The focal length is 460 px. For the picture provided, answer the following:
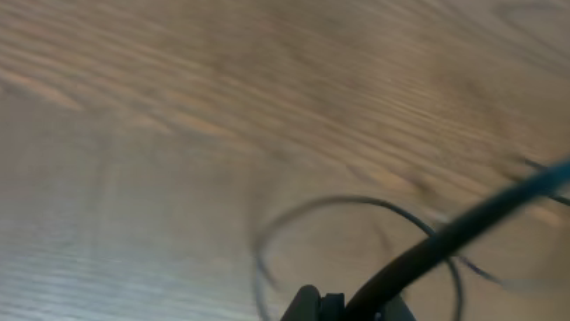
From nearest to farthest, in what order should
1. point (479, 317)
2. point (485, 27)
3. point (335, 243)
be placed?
point (335, 243), point (479, 317), point (485, 27)

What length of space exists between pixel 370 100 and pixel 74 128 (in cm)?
27.3

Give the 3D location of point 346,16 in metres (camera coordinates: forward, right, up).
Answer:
(0.471, 0.065, 0.152)

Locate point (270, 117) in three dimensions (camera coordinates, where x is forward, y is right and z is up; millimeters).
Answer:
(443, -12, 42)

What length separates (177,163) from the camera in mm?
419

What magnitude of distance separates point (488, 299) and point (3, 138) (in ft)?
1.60

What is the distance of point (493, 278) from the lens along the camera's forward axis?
1.609 feet

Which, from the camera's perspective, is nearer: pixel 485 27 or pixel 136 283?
pixel 136 283

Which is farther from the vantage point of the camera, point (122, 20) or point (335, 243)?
point (335, 243)

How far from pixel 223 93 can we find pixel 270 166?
0.08m

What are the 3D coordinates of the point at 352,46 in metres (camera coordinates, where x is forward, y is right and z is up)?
(0.470, 0.071, 0.119)

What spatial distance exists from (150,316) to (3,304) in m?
0.11

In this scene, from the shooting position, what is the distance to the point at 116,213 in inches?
15.94

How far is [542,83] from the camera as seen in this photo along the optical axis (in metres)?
0.53

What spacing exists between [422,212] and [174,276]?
0.829ft

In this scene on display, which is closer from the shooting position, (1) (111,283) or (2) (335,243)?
(1) (111,283)

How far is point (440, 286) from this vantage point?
0.47 metres

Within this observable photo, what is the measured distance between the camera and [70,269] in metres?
0.39

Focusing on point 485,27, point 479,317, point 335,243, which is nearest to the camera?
point 335,243

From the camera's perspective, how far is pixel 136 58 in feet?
1.37

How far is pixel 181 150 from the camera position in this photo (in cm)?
42.1

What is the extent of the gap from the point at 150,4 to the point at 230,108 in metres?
0.12

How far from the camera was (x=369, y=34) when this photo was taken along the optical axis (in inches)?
18.75
